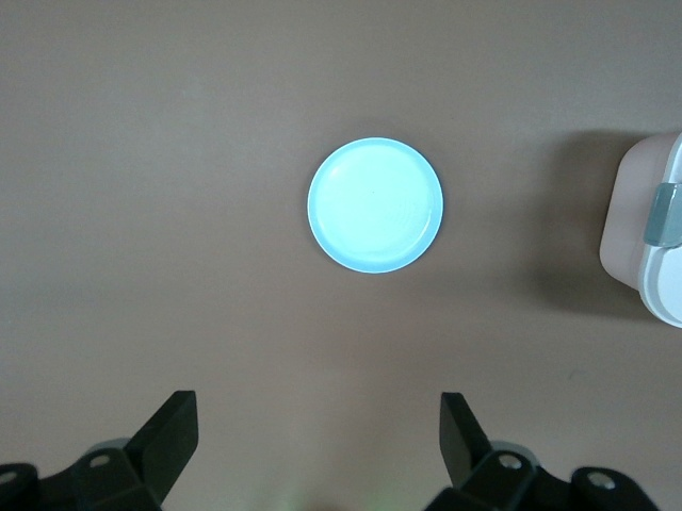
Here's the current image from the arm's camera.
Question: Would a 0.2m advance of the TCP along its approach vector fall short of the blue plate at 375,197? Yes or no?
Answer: yes

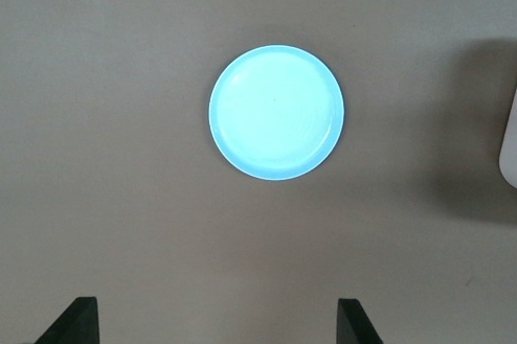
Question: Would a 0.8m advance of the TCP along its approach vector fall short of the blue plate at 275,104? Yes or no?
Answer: no

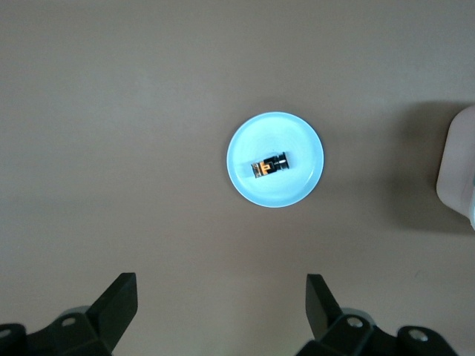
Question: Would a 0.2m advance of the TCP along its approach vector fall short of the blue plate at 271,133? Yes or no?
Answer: yes

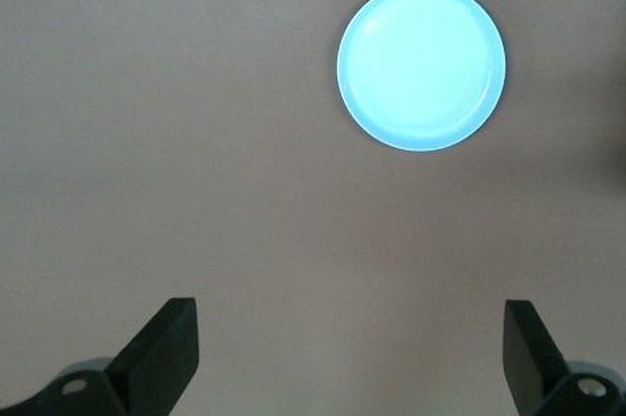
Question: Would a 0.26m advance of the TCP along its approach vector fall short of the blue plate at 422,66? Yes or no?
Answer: yes

